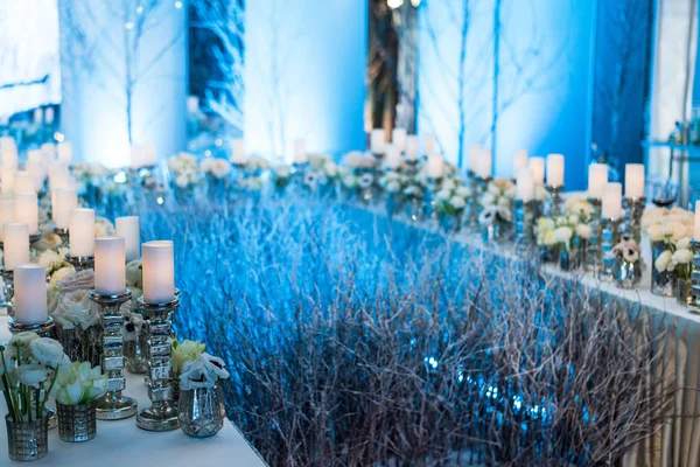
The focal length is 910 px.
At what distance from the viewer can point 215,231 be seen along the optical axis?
375 centimetres

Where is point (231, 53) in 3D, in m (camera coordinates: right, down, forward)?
(-0.98, -1.50, 7.54)

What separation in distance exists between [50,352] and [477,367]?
139cm

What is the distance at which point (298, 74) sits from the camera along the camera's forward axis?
7355 mm

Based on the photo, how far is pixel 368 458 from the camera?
2.37 metres

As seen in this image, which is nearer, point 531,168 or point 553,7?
point 531,168

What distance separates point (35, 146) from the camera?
6875 mm

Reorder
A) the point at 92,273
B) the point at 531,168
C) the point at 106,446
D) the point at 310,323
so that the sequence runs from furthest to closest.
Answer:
1. the point at 531,168
2. the point at 310,323
3. the point at 92,273
4. the point at 106,446

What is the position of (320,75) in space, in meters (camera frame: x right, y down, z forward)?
(-0.24, -1.29, 7.41)

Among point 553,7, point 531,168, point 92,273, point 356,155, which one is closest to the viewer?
point 92,273

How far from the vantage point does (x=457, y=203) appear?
13.7 feet

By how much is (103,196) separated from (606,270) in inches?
111

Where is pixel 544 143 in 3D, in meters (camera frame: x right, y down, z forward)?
(1.45, -0.68, 6.80)

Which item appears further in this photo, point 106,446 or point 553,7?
point 553,7

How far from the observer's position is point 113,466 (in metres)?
1.50

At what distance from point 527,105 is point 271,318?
15.4 ft

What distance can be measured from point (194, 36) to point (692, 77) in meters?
4.13

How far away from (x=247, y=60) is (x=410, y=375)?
5.43 metres

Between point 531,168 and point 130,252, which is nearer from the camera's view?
point 130,252

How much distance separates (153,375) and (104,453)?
192 mm

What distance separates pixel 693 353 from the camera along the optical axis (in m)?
2.56

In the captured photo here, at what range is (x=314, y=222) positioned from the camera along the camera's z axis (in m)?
3.58

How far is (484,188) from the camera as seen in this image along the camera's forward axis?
4211 millimetres
